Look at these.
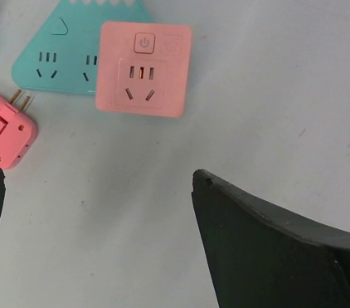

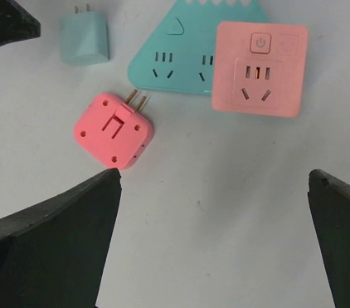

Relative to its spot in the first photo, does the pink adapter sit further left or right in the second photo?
right
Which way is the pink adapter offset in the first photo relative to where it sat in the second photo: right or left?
left
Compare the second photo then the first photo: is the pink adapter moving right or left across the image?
left
